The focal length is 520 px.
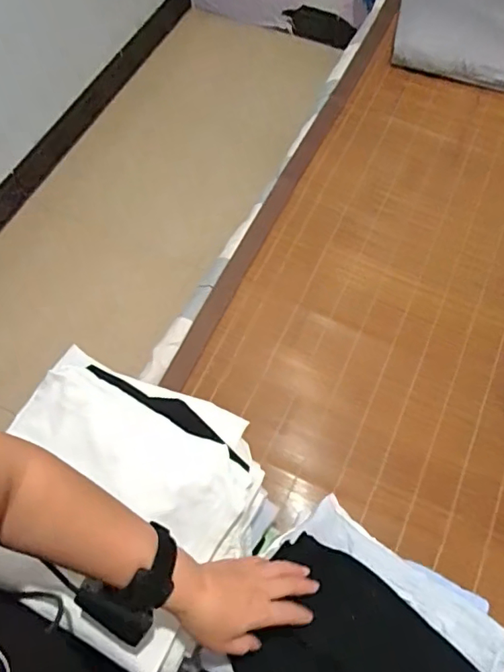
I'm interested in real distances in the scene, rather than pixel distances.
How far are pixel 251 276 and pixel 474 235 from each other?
19.45 inches

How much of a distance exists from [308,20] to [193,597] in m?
2.110

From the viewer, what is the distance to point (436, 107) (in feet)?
4.166

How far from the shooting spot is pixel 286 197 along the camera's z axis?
1109 mm

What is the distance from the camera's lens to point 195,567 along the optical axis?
0.455m

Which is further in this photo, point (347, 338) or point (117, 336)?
point (117, 336)

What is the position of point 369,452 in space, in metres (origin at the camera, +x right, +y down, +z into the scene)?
(0.205, 0.206, 0.887)

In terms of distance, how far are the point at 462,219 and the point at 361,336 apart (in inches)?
15.01

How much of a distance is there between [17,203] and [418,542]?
149.0cm

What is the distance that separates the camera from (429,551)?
0.812 m

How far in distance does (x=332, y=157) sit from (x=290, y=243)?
0.269 meters

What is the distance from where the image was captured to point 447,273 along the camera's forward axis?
41.77 inches

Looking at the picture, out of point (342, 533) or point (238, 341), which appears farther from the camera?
point (238, 341)

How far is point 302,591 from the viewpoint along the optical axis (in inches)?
20.35

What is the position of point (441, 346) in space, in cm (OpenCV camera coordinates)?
(36.2, 2.2, 97.6)

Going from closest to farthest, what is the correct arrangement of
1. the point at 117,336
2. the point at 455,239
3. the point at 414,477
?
the point at 414,477 < the point at 455,239 < the point at 117,336

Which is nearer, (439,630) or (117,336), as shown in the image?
(439,630)

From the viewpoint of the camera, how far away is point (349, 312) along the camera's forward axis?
1.007 m

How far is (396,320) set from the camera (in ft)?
3.290

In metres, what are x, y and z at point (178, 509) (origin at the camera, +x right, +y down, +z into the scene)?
(-0.080, 0.192, 0.562)

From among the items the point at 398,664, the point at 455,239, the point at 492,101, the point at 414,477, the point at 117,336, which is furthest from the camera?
the point at 117,336

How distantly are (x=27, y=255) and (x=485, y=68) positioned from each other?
4.658 ft

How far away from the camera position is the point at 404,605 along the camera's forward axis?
0.562 m
